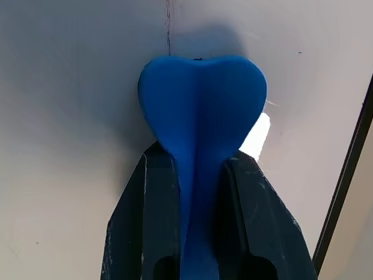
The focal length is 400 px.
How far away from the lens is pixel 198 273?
11.6 centimetres

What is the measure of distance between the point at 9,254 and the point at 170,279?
0.093 m

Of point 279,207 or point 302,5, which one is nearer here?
point 279,207

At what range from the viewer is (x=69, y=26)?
0.111 metres

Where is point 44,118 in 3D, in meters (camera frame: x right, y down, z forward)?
(-0.045, -0.007, 0.123)

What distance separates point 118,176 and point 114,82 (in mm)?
37

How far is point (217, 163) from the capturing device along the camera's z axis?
4.31 inches

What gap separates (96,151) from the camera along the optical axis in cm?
13.5

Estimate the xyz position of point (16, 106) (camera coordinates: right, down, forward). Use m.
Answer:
(-0.052, -0.010, 0.118)

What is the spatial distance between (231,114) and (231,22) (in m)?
0.036

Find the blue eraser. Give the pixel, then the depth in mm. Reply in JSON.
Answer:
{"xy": [202, 103], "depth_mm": 107}

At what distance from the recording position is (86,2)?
110 mm

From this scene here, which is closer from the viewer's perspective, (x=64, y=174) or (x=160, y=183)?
(x=160, y=183)

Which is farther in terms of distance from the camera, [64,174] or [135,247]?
[64,174]

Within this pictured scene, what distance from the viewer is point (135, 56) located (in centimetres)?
12.2

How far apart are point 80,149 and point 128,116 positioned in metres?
0.020

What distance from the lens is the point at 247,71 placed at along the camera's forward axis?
0.106 meters

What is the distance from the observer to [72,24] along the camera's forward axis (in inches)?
4.38
